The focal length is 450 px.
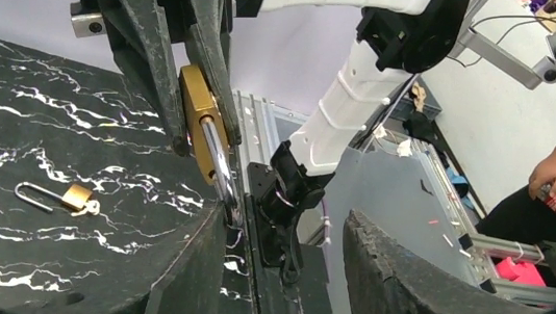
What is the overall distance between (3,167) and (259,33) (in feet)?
1.52

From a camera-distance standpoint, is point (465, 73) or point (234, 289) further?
point (465, 73)

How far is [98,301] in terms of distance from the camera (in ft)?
0.23

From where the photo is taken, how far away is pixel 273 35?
0.82 m

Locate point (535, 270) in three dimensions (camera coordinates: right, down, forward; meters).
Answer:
(0.594, 0.263, 1.018)

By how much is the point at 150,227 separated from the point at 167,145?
16.2cm

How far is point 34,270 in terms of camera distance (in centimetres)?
49.9

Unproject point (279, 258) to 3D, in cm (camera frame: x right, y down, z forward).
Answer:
(0.3, 15.1, 67.1)

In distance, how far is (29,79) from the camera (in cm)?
67.3

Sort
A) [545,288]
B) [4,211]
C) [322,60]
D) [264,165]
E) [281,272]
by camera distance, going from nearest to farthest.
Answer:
[4,211]
[281,272]
[264,165]
[322,60]
[545,288]

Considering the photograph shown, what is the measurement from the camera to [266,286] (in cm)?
63.3

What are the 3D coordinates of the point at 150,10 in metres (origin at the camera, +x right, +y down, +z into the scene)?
(-0.047, -0.054, 0.167)

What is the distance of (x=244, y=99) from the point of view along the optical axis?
2.972ft

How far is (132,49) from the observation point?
0.673 feet

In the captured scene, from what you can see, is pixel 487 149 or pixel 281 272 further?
pixel 487 149

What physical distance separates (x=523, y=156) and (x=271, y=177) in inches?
88.97

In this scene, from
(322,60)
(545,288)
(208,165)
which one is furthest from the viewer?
(545,288)

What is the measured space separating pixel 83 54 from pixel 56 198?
0.978 feet

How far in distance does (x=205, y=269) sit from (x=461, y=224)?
39.36 inches

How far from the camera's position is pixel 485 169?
271.4cm

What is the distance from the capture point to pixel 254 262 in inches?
25.49

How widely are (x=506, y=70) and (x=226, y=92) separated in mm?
863

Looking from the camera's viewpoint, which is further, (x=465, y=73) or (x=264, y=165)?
(x=465, y=73)
